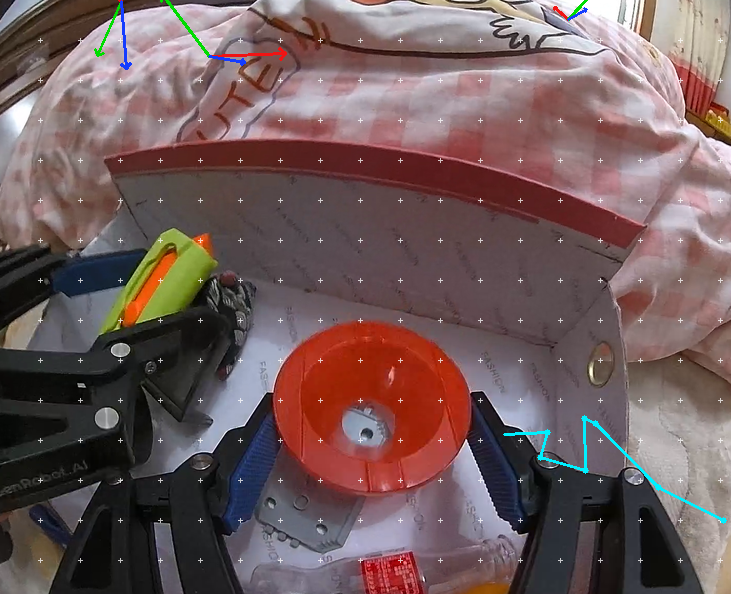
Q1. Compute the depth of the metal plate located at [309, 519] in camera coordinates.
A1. 102 millimetres

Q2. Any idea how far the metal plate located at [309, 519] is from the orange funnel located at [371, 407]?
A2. 56 millimetres

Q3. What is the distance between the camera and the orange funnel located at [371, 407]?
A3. 132 millimetres

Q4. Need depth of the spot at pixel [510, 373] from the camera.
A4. 146 millimetres

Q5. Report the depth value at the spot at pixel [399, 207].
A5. 119 millimetres

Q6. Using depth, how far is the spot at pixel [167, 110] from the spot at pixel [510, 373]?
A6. 285 millimetres

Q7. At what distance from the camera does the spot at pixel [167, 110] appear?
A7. 172 millimetres

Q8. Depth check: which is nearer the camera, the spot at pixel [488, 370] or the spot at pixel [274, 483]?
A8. The spot at pixel [274, 483]

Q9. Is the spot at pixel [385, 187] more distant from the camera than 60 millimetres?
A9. Yes

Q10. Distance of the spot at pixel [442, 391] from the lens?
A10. 107 millimetres

